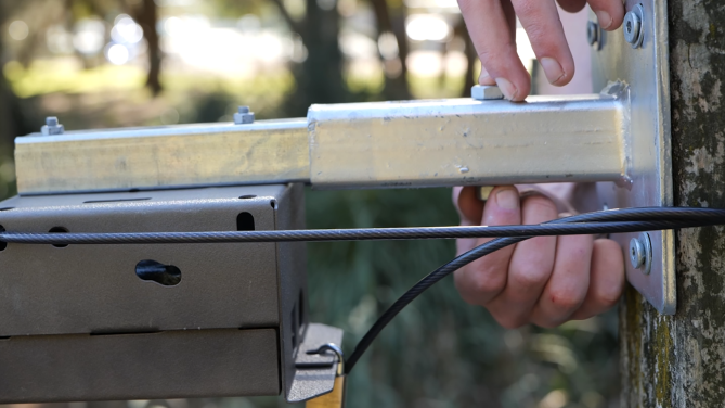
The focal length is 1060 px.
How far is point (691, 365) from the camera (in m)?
0.477
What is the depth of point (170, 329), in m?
0.480
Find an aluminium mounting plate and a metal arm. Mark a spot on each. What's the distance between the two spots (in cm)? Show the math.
Aluminium mounting plate: at (644, 123), depth ≈ 47.6 cm
Metal arm: at (346, 149), depth ≈ 50.4 cm
Offset in the image plane ≈ 13.3 cm
Depth offset = 50.4 − 47.6 = 2.8 cm
Total distance = √(offset in the image plane² + depth offset²) = √(13.3² + 2.8²) = 13.6 cm
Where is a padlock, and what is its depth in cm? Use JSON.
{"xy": [338, 387], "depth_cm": 53.6}
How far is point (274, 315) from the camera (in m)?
0.475
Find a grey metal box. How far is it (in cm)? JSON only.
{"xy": [134, 315], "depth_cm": 48.0}
